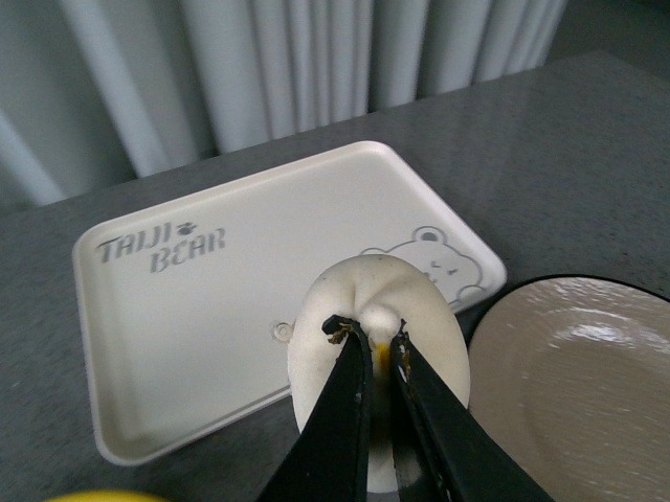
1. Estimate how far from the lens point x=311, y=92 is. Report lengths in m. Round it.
Looks like 0.55 m.
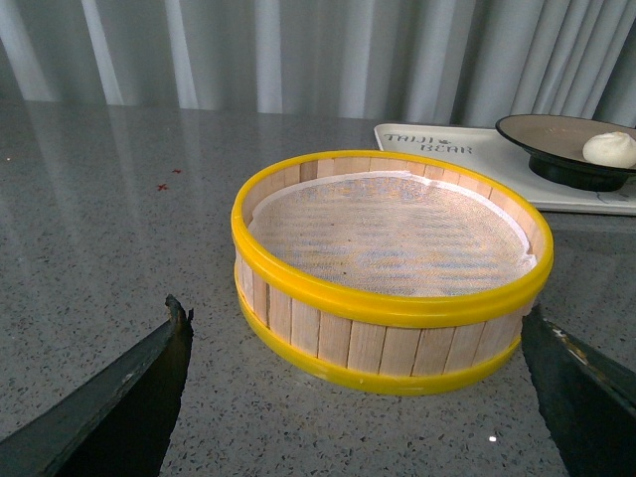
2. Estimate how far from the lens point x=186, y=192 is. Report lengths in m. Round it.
Looks like 0.44 m.
